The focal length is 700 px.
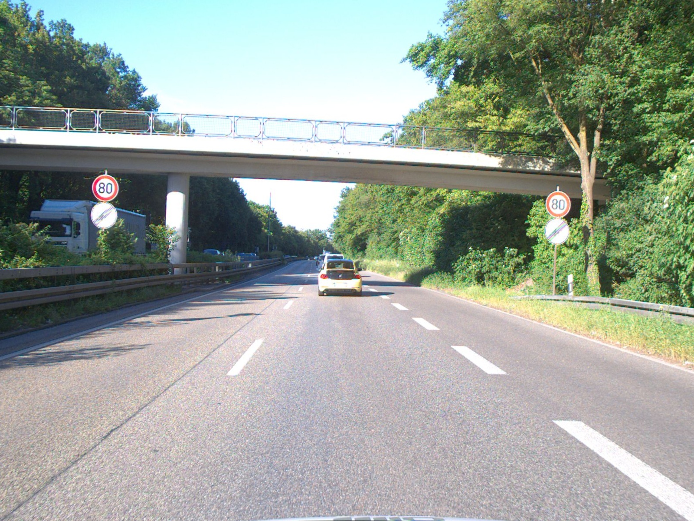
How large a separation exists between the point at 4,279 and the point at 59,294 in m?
2.41

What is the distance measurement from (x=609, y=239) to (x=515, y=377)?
1656 cm

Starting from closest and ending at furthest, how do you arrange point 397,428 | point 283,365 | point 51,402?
point 397,428 < point 51,402 < point 283,365

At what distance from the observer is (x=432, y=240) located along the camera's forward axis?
46342 millimetres

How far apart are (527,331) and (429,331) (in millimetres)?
2407

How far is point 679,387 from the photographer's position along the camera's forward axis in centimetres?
894

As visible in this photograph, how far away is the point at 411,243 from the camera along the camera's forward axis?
63.6m

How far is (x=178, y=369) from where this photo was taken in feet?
32.1

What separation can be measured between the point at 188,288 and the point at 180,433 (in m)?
25.6

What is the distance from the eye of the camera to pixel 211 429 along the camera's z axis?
6.38 m

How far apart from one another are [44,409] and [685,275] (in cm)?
1349

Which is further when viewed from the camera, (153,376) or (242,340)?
(242,340)

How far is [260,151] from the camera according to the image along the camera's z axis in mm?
30639

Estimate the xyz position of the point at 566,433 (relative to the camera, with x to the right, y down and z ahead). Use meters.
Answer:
(2.04, 1.53, 6.51)

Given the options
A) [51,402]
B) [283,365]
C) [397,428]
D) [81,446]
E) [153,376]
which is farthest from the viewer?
[283,365]

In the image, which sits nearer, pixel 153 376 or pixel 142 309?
pixel 153 376

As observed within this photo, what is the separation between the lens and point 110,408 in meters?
7.24

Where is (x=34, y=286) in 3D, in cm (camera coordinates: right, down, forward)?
(-666, 53, 1500)

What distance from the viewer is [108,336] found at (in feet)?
44.2

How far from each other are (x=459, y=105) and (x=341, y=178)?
1762cm

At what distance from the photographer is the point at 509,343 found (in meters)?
13.3

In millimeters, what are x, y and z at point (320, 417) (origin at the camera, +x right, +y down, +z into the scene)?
(-264, 1472, 6905)
